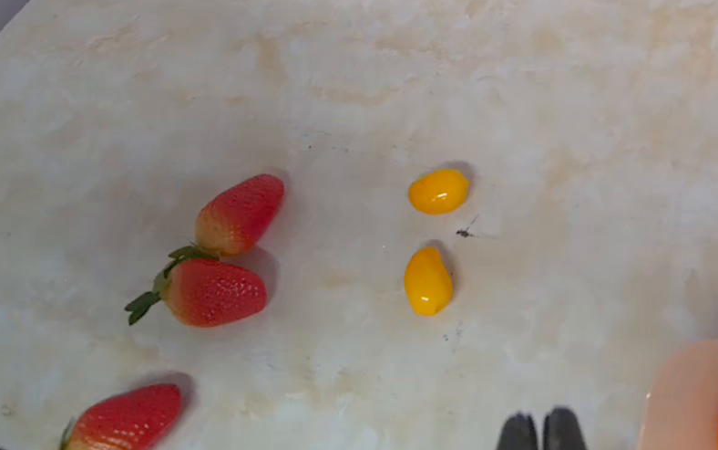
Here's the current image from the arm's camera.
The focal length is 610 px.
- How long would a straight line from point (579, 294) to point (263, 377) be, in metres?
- 0.193 metres.
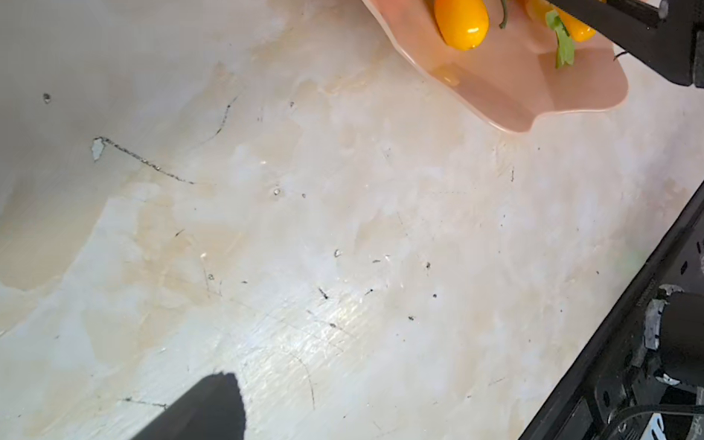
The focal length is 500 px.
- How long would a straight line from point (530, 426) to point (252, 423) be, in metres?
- 0.182 metres.
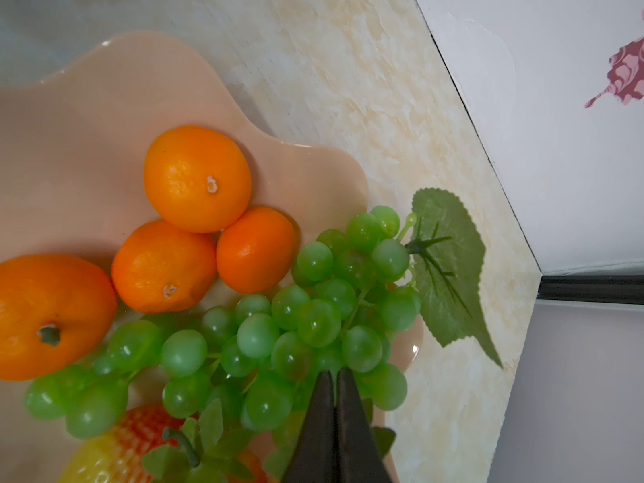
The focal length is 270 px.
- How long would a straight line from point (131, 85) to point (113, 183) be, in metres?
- 0.042 metres.
